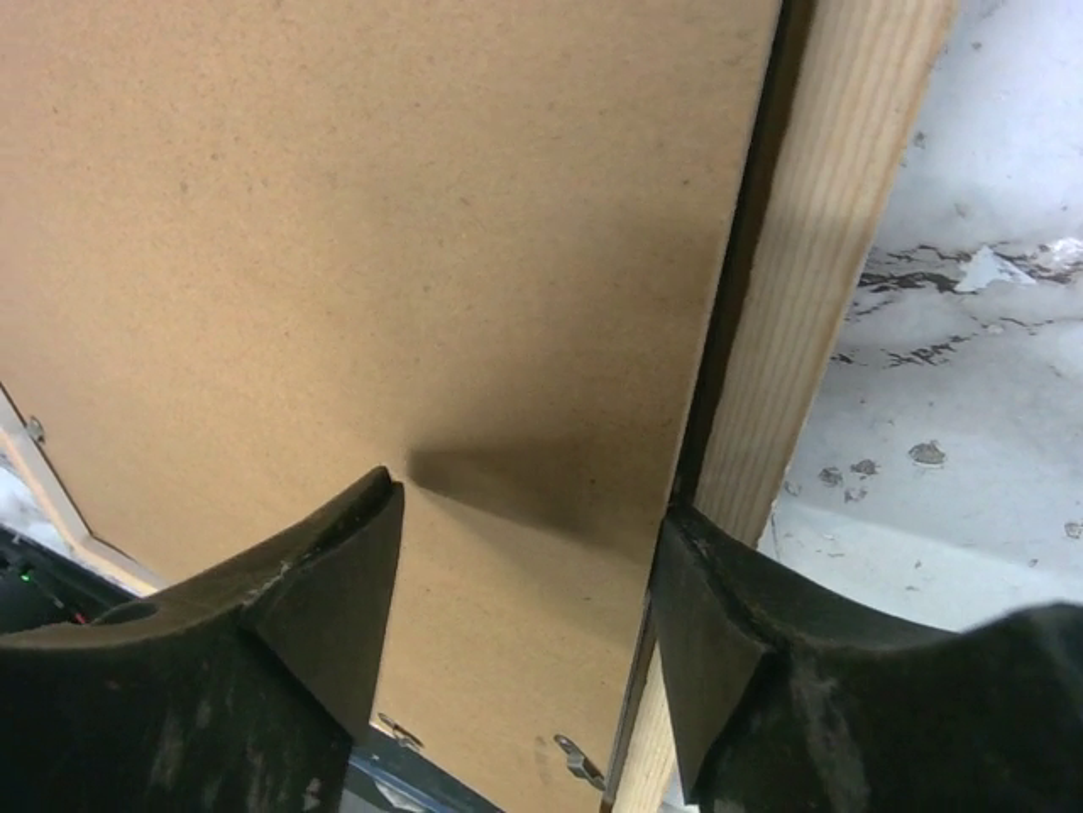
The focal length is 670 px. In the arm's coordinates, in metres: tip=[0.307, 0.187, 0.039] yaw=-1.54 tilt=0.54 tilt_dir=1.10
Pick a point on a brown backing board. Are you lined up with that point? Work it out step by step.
Brown backing board: at (322, 241)
Spot straight below the gripper: (526, 491)
Offset right in the image ≈ -0.048 m
Offset up in the image ≈ 0.051 m
Image right, in the arm's axes = (cos(yaw), sin(yaw)) = (cos(-1.54), sin(-1.54)) = (0.031, -1.000)
Image up, in the arm's axes = (-sin(yaw), cos(yaw)) = (1.000, 0.031)
Move = offset right · image right + offset up · image up = -0.048 · (0.031, -1.000) + 0.051 · (1.000, 0.031) = (0.050, 0.050) m
Target = tip + move = (0.307, 0.187) + (0.050, 0.050) = (0.357, 0.237) m
Length of the move = √(0.050² + 0.050²) = 0.071 m
Lined up (within 0.02 m)? 0.071 ≥ 0.02, so no
